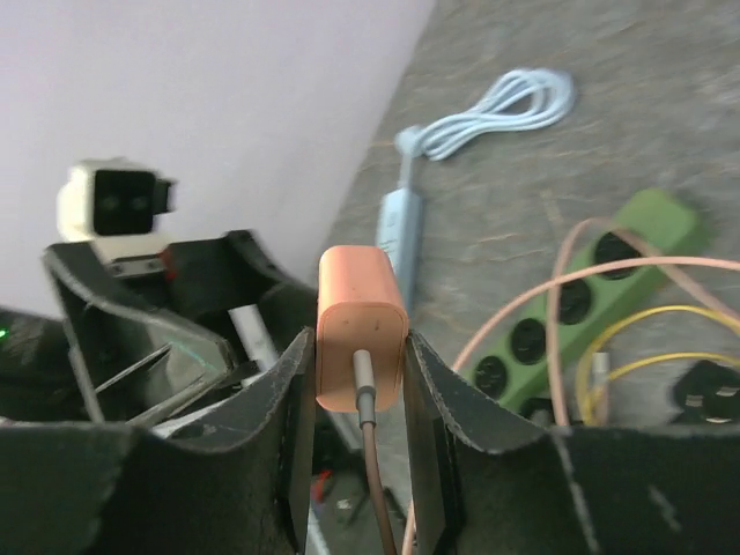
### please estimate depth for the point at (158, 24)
57.0cm

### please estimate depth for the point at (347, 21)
66.0cm

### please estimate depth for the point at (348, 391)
14.3cm

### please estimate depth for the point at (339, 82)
69.0cm

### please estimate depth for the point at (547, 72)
40.8cm

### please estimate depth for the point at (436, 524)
8.3cm

